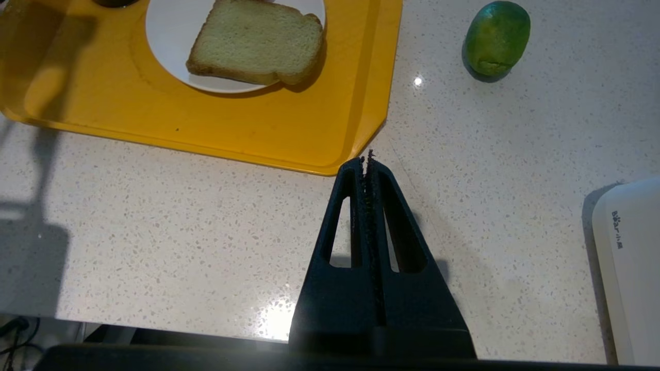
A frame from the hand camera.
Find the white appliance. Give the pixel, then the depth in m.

(629,263), 0.279 m

